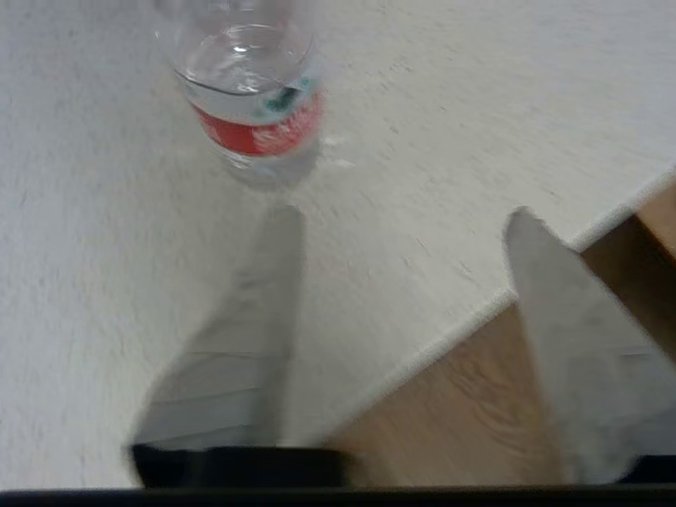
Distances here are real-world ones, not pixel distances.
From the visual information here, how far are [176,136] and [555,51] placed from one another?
0.244m

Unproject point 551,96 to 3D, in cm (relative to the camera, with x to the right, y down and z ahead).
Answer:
(13.5, -9.9, 27.7)

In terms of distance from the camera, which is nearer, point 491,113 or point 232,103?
point 232,103

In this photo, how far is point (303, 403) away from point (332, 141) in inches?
5.87

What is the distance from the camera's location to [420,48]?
28.2 centimetres

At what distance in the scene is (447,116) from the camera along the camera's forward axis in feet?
0.892

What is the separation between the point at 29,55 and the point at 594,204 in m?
0.355

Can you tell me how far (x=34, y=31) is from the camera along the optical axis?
290 mm

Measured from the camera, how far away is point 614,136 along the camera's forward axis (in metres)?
0.273

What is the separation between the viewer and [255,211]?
0.261m

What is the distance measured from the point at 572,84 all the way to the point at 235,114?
22.6 cm

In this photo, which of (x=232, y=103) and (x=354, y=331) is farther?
(x=354, y=331)

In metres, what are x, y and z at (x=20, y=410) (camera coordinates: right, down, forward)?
(-0.162, 0.081, 0.242)

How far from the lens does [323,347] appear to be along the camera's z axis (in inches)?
9.62

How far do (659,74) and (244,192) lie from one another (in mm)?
277

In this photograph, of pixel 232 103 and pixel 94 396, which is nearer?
pixel 232 103

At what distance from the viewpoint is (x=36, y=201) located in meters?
0.266

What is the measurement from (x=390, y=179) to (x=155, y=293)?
0.145m

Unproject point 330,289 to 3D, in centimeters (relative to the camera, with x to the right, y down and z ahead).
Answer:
(-0.4, 2.0, 25.0)

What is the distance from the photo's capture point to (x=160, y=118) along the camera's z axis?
275 millimetres

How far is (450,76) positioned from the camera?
10.93 inches
